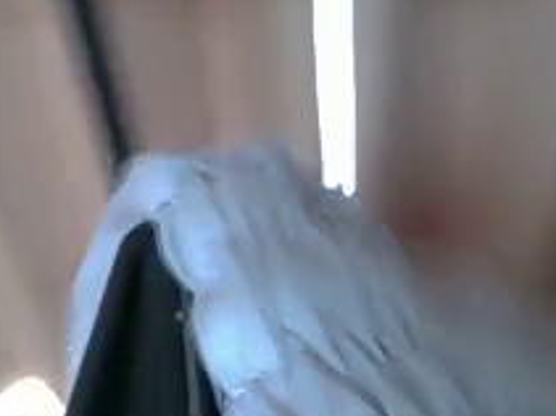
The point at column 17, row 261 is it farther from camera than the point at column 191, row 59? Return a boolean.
True
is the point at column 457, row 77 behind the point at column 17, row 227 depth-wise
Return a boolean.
False
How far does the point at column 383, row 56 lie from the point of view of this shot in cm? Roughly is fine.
77 cm
